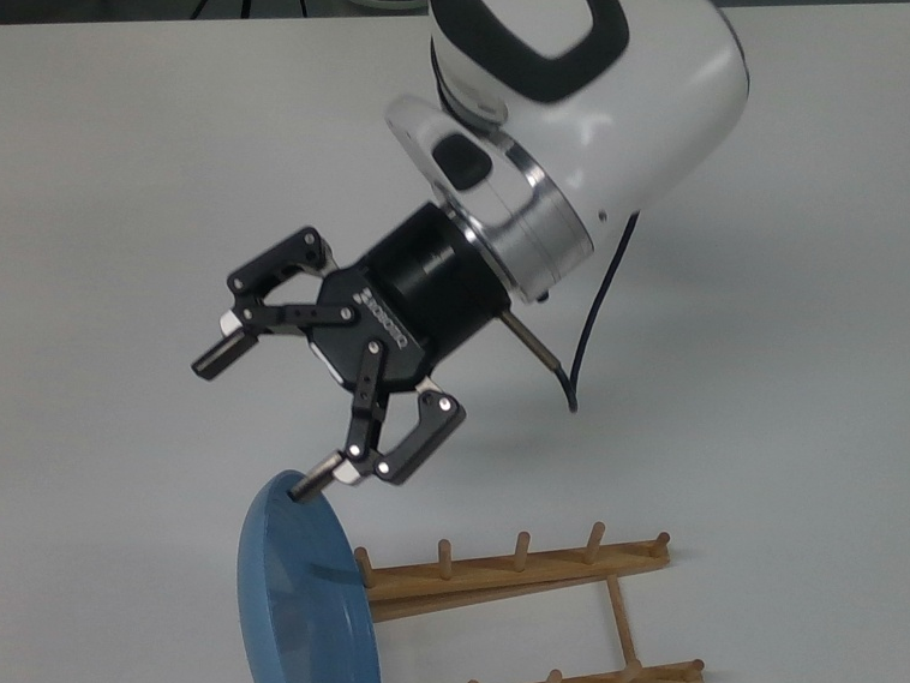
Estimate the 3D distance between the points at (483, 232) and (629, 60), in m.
0.12
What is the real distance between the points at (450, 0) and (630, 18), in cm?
9.6
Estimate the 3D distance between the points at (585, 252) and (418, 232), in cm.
9.3
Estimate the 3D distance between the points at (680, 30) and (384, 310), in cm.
21.7
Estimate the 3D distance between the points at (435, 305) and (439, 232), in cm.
3.9
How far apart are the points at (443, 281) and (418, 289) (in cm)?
1.4
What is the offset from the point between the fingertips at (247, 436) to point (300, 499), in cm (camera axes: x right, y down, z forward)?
3.2, 3.4, -1.7
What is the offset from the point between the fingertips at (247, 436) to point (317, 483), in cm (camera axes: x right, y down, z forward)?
4.2, 2.5, -1.9
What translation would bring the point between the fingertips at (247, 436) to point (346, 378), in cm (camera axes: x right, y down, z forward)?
5.6, -3.2, -1.1
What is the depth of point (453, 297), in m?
0.57
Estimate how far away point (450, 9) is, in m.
0.57
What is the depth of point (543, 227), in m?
0.56
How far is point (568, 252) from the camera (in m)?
0.58
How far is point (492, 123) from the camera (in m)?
0.66
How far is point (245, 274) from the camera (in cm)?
59.8
